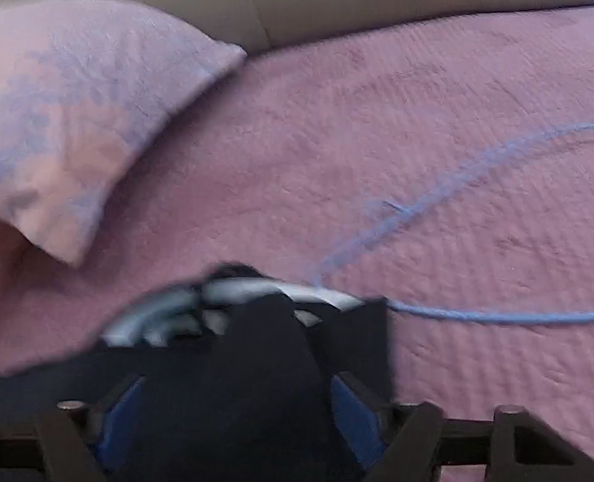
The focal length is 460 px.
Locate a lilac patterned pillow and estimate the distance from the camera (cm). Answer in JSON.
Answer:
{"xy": [34, 105], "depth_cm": 34.3}

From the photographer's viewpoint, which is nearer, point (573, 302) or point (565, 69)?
point (573, 302)

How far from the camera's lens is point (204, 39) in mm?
584

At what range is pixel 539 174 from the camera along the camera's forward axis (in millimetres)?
294

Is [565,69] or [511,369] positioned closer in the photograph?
[511,369]

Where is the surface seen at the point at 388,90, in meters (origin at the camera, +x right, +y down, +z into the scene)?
(0.099, -0.159, 0.461)

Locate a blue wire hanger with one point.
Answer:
(511, 315)

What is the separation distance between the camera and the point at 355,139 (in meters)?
0.398

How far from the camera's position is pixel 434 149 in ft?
1.160

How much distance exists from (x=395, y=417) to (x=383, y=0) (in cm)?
65.6

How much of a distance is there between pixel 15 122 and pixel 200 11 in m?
0.399

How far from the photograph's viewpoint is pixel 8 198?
0.308 metres

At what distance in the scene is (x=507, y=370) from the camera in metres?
0.194

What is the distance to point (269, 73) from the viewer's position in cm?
59.3

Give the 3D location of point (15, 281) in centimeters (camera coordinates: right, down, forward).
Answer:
(-27.4, 3.7, 38.8)

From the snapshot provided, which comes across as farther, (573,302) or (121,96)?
(121,96)

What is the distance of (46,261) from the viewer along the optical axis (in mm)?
396

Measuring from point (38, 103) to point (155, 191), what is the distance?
14.4 centimetres

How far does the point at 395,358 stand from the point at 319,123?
0.284 m
